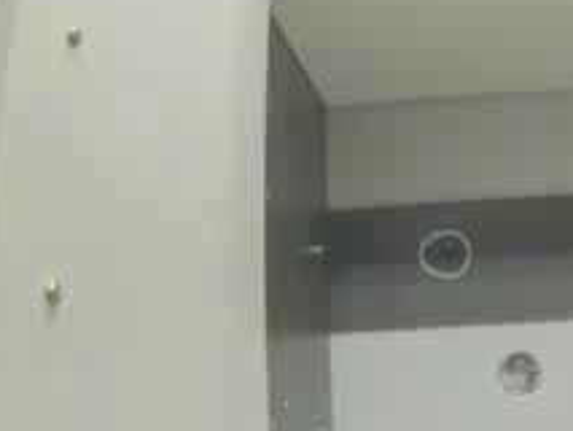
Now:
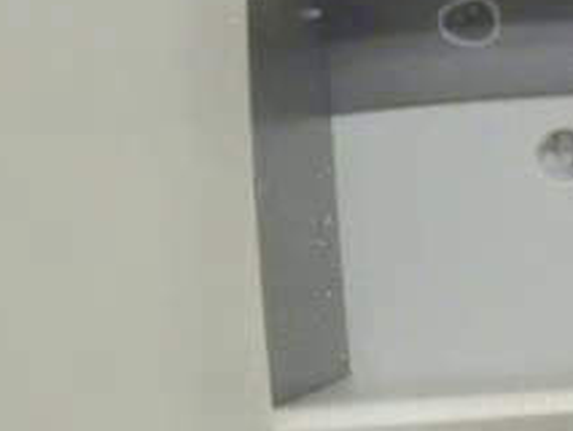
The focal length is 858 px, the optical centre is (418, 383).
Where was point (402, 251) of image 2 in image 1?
out of view
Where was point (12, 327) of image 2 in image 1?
out of view
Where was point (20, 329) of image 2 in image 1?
out of view
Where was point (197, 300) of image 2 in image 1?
out of view
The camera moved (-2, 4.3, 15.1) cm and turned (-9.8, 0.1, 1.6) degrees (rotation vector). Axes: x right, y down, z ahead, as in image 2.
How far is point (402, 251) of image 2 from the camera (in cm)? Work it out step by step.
In image 1: out of view, so can't triangulate
Depth by eye ~ 62.0 cm
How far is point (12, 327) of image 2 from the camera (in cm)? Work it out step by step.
In image 1: out of view, so can't triangulate
Depth by eye ~ 16.7 cm
